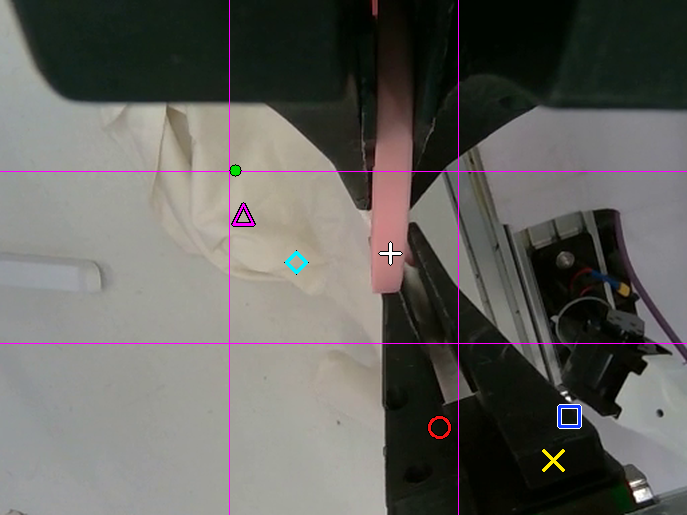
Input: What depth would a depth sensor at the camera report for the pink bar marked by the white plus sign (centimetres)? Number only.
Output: 11.5
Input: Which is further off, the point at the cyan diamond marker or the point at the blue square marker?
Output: point at the cyan diamond marker
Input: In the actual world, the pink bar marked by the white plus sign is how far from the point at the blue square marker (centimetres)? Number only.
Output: 7.4
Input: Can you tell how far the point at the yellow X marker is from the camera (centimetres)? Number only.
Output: 13.4
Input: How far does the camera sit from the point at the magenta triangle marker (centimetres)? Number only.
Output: 54.8
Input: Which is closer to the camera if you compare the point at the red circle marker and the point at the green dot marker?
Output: point at the red circle marker
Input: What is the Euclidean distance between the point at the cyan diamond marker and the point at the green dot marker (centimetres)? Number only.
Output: 11.5
